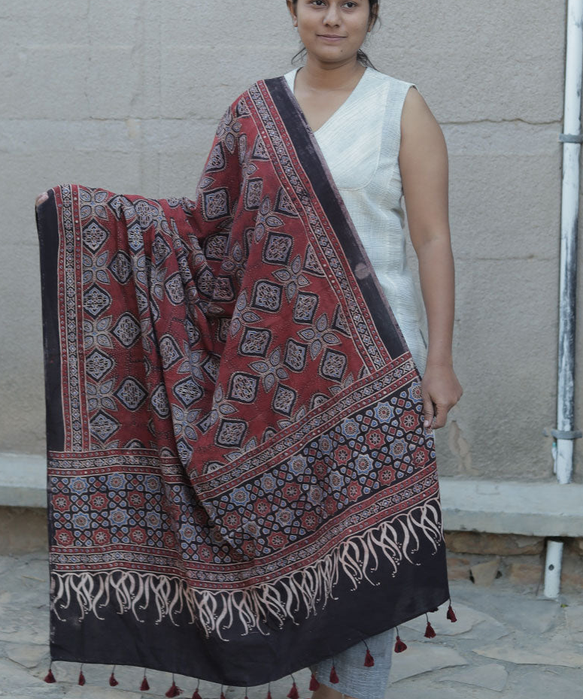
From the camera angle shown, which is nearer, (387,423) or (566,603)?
(387,423)

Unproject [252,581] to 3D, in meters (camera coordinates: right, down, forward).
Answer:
(-0.09, 0.56, 2.50)

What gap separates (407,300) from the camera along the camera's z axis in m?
2.42

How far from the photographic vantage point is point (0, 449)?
4049 mm

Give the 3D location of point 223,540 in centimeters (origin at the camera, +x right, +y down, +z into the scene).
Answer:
(-17, 46, 251)

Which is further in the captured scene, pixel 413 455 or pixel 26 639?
pixel 26 639

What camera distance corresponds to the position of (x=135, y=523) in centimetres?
262

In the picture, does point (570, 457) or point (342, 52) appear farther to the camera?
point (570, 457)

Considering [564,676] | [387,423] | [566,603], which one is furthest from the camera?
[566,603]

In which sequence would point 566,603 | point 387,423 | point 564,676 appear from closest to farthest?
point 387,423 < point 564,676 < point 566,603

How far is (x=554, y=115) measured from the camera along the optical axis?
361 cm

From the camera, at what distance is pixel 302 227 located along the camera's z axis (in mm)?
2357

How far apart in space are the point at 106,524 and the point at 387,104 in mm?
1226

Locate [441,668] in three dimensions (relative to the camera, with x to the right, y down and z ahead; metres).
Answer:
(0.45, 0.95, 3.08)

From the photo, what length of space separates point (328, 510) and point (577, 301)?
1.66 m

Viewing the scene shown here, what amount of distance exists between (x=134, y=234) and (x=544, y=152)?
170 cm

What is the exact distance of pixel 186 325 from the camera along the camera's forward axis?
255cm

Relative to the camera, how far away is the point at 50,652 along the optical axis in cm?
264

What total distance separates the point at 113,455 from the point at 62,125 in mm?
1709

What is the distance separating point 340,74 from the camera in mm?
2425

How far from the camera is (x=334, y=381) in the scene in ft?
7.73

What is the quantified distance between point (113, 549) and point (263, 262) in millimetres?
830

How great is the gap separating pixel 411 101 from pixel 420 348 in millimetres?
569
